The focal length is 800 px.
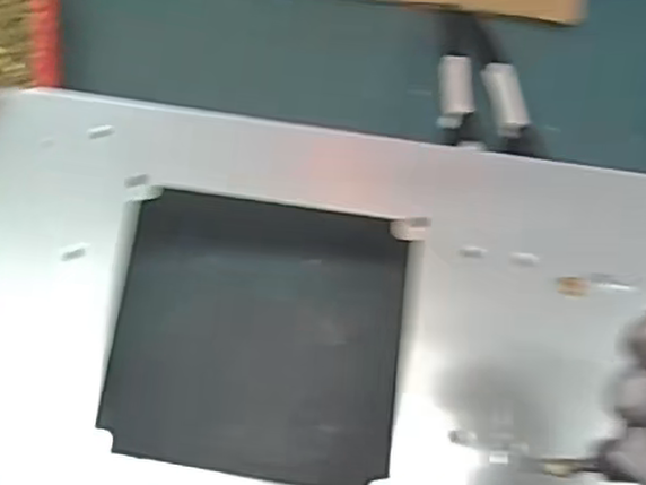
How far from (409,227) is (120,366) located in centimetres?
21.1

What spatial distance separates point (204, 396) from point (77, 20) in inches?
12.90

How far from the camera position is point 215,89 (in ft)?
2.218

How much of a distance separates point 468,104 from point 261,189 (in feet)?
0.636

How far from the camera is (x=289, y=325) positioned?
529 millimetres

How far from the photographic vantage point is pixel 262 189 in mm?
443

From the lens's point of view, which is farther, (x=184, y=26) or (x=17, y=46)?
(x=184, y=26)

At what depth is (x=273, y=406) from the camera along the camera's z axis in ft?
1.733

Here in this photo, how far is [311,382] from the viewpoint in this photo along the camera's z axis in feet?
1.737

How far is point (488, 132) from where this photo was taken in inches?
22.15

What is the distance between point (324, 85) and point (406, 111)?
0.073 m

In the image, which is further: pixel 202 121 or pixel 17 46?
pixel 17 46

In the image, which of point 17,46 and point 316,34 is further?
point 316,34

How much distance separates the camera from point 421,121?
0.643 m

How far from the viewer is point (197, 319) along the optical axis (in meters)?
0.519

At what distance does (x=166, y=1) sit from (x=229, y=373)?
1.048 ft

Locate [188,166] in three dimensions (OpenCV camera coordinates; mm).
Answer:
(-75, -42, 430)

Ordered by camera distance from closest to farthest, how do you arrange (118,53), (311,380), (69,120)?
(69,120), (311,380), (118,53)

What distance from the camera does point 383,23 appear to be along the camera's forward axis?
2.101 ft

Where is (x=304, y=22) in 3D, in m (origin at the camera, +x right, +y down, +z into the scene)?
(-0.016, -0.182, 0.656)

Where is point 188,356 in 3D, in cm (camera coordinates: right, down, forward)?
(-9.0, 7.5, 51.9)

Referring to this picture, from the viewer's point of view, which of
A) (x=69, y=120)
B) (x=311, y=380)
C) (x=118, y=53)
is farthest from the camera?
(x=118, y=53)
